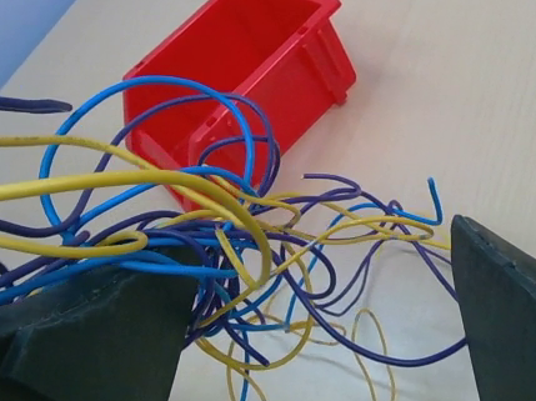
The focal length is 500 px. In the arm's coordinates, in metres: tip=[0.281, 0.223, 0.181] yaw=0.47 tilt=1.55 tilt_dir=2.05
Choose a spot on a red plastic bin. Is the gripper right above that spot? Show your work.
Red plastic bin: pixel (263, 43)
Going straight down, the gripper lands at: (436, 375)
Error right in the picture: about -0.114 m
Error up in the picture: about 0.292 m
Picture right, in the arm's axes = (cos(yaw), sin(yaw)) = (cos(0.47), sin(0.47)) = (0.892, 0.453)
Picture up, in the arm's axes = (-sin(yaw), cos(yaw)) = (-0.453, 0.892)
Move = error right * picture right + error up * picture up = -0.114 * (0.892, 0.453) + 0.292 * (-0.453, 0.892) = (-0.234, 0.209) m
Goal = tip + move = (0.281, 0.223) + (-0.234, 0.209) = (0.047, 0.432) m
Distance to move = sqrt((-0.234)^2 + 0.209^2) = 0.314 m
Lined up (within 0.02 m)? 0.314 >= 0.02, so no
